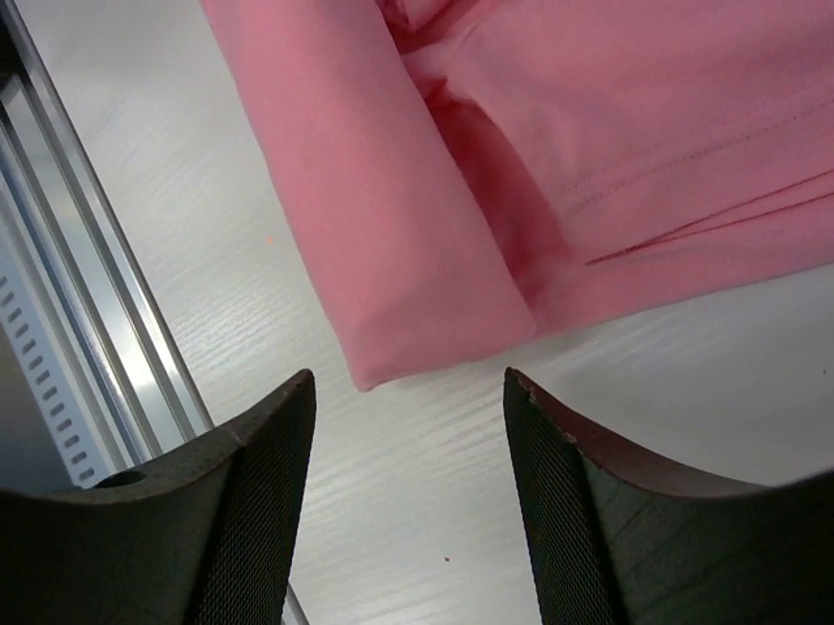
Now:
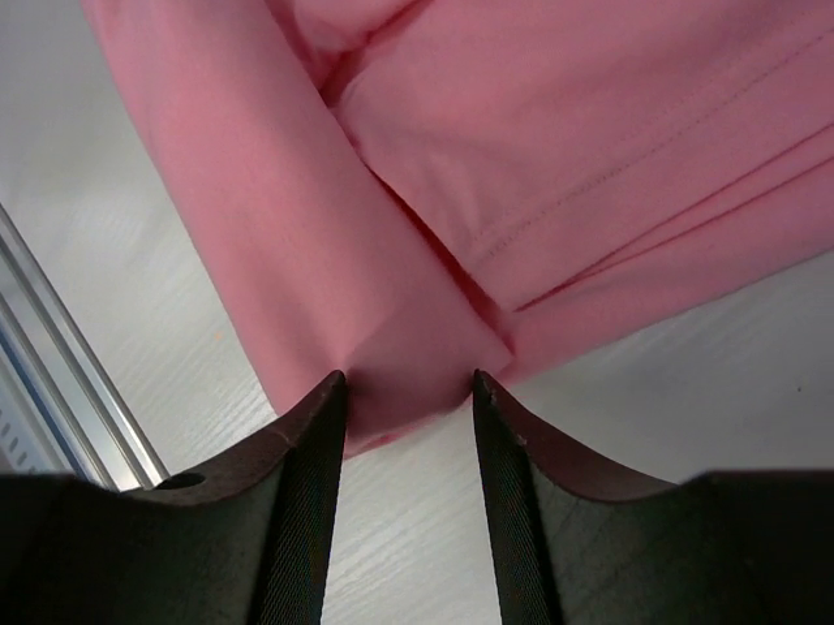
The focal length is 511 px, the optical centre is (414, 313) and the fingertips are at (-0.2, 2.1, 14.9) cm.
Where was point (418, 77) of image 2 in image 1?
[542, 28]
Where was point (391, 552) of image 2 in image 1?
[408, 468]
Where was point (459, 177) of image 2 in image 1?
[565, 130]
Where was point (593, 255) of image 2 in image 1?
[674, 223]
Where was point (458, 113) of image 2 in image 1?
[574, 70]
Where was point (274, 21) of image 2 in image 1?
out of view
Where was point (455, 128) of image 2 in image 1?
[571, 83]
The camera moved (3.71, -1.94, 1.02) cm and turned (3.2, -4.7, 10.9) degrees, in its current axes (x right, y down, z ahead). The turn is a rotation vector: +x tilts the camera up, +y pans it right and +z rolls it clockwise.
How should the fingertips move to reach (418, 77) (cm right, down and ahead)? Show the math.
In image 1: (542, 28)
Lens distortion: small
Without the rotation = (542, 28) rotated by (-3.2, 4.7, -10.9) degrees = (529, 37)
Parallax in x = 529 - 418 = 111 px
Pixels from centre = 529 - 414 = 115 px
Depth = (focal length * move right - pixels from centre * move ahead) / parallax = (511 * 3.71 - 115 * 1.02) / 111 = (1895.81 - 117.3) / 111 = 1778.51 / 111 = 16.0 cm
Right of the camera = (x - centre x) * depth / focal length = (418 - 414) * 16.0 / 511 = 0.1 cm
Down from the camera = (y - centre y) * depth / focal length = (77 - 313) * 16.0 / 511 = -7.4 cm
From the fingertips = (right, down, depth) - fingertips = (0.1, -7.4, 16.0) - (-0.2, 2.1, 14.9) = (0.3, -9.5, 1.1) cm
Between the fingers? no
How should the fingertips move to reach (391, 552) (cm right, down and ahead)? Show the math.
In image 1: (408, 468)
Lens distortion: small
Without the rotation = (408, 468) rotated by (-3.2, 4.7, -10.9) degrees = (483, 495)
Parallax in x = 483 - 391 = 92 px
Pixels from centre = 483 - 414 = 69 px
Depth = (focal length * move right - pixels from centre * move ahead) / parallax = (511 * 3.71 - 69 * 1.02) / 92 = (1895.81 - 70.38) / 92 = 1825.43 / 92 = 19.8 cm
Right of the camera = (x - centre x) * depth / focal length = (391 - 414) * 19.8 / 511 = -0.9 cm
Down from the camera = (y - centre y) * depth / focal length = (552 - 313) * 19.8 / 511 = 9.3 cm
From the fingertips = (right, down, depth) - fingertips = (-0.9, 9.3, 19.8) - (-0.2, 2.1, 14.9) = (-0.7, 7.2, 4.9) cm
Between the fingers? no
